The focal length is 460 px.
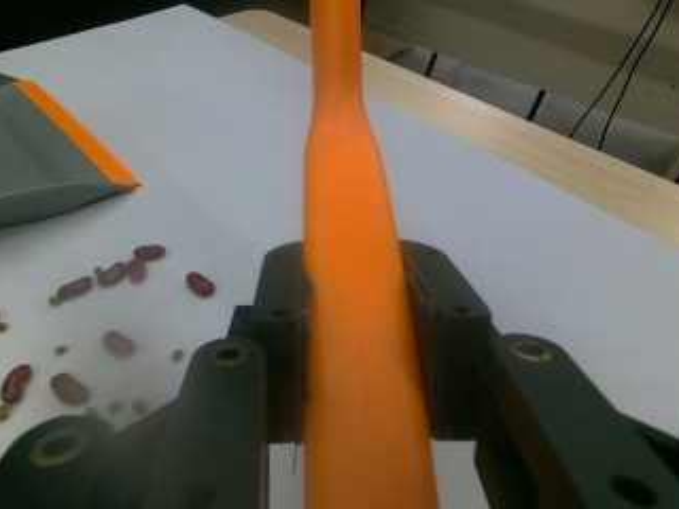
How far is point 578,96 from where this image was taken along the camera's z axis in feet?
4.06

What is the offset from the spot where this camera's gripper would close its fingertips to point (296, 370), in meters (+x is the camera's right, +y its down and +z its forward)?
(-0.008, 0.013, -0.038)

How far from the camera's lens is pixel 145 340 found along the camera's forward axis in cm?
19.8

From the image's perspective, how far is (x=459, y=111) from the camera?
0.40 meters

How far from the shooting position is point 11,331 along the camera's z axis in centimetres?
19.5

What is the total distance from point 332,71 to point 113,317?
16.0cm

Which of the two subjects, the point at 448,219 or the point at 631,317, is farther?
the point at 448,219

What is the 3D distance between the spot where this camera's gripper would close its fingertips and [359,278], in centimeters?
2.8

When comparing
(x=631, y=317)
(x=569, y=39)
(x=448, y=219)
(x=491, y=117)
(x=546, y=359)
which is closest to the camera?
(x=546, y=359)

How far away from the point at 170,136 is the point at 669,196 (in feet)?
1.14

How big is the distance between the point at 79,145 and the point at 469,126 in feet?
0.95

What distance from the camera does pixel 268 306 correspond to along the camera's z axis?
7.8 cm

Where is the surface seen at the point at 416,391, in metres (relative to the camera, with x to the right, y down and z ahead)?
(0.013, 0.023, 0.079)

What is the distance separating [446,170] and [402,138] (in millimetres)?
43

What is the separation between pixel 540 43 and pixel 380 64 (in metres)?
0.98

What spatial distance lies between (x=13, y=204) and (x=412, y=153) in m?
0.24

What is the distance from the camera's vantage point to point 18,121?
0.30m

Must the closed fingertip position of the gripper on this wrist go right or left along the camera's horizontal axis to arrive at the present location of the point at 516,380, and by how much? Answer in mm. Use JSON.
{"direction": "right", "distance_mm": 23}

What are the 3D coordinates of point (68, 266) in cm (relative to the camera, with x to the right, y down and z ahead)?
(-13.7, 0.6, 22.4)

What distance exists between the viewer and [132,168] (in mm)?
283

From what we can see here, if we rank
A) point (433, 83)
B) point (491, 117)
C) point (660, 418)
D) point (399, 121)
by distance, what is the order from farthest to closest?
point (433, 83) → point (491, 117) → point (399, 121) → point (660, 418)

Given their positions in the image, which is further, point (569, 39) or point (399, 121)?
point (569, 39)

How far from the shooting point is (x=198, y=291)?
0.712 ft

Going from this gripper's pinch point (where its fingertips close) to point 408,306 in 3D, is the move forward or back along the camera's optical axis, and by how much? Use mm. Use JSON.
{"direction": "back", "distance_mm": 25}

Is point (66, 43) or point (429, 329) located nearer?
point (429, 329)

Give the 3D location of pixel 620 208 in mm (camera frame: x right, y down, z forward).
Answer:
(186, -30, 318)

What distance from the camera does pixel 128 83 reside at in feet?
1.18
